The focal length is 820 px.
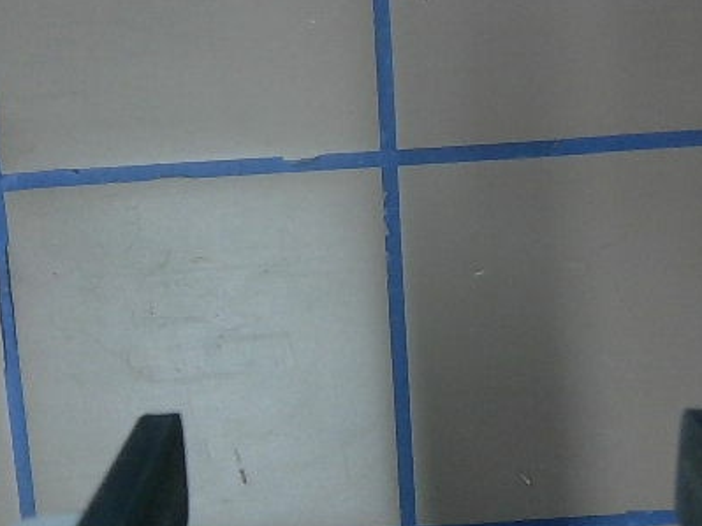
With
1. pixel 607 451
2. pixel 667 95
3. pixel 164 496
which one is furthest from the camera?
pixel 607 451

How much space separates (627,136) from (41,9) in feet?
1.169

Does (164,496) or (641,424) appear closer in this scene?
(164,496)

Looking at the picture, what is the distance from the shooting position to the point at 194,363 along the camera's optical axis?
1.689ft

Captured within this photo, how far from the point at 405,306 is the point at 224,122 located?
0.157m

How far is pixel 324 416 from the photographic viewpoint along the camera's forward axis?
51.8 cm

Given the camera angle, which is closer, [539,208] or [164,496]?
[164,496]

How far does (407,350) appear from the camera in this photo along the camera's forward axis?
51.0 cm

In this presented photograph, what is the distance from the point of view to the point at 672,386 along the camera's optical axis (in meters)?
0.509

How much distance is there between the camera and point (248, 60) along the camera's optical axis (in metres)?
0.486

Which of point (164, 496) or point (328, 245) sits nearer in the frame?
point (164, 496)

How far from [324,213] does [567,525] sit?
0.250 metres

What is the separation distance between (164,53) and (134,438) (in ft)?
1.283

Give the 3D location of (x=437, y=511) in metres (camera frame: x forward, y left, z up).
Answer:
(0.525, -0.054, -0.156)

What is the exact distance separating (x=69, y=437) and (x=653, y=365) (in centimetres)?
36.6

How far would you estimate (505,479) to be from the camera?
0.521m

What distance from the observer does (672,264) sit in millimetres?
498

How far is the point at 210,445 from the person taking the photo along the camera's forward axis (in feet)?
1.714

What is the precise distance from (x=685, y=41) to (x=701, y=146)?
0.063m

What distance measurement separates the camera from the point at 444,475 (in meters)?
0.522

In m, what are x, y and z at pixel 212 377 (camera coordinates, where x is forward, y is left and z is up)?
(0.516, 0.086, -0.071)

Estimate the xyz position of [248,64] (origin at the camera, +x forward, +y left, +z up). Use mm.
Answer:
(487, 61, 118)

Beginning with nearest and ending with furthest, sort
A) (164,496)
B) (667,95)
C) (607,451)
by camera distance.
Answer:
(164,496)
(667,95)
(607,451)
